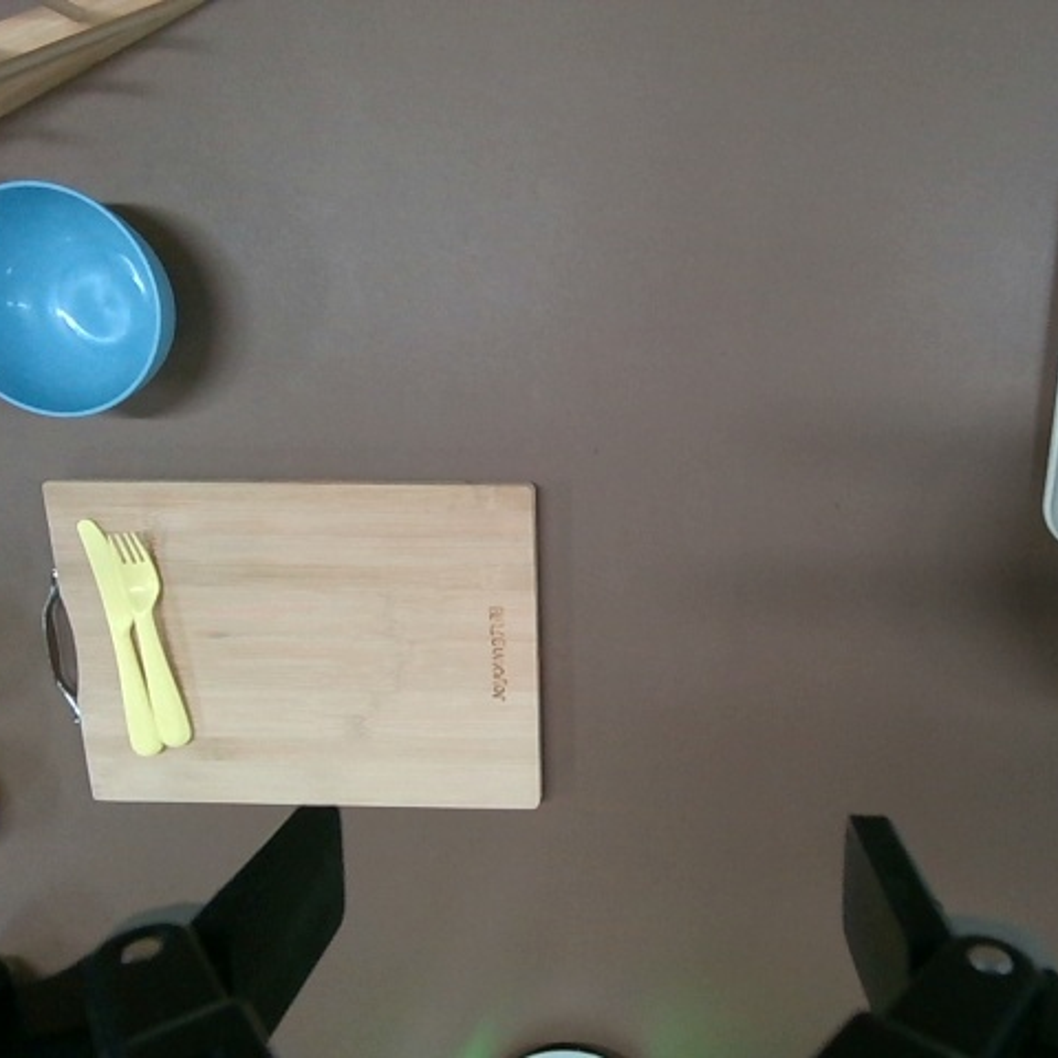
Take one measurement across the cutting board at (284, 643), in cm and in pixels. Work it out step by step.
Real size ~ 32.4 cm
Edge pixels: (76, 642), (537, 646)
Size in the image = sqrt((537 - 76)**2 + (646 - 642)**2) = 461 px
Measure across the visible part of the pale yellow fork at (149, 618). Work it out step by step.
Real size ~ 15.5 cm
Edge pixels: (129, 534), (180, 746)
Size in the image = sqrt((180 - 129)**2 + (746 - 534)**2) = 218 px
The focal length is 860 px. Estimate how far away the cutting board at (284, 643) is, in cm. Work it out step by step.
Depth = focal length * real size / size in the image = 860 * 32.4 / 461 = 60.4 cm
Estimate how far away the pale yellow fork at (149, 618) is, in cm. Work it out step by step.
Depth = focal length * real size / size in the image = 860 * 15.5 / 218 = 61.1 cm
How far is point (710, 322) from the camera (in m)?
0.556
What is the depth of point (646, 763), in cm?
62.7
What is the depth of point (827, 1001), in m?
0.676
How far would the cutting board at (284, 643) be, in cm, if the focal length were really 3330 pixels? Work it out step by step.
Depth = focal length * real size / size in the image = 3330 * 32.4 / 461 = 234.0 cm
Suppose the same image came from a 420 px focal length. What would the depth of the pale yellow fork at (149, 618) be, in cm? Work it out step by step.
Depth = focal length * real size / size in the image = 420 * 15.5 / 218 = 29.9 cm
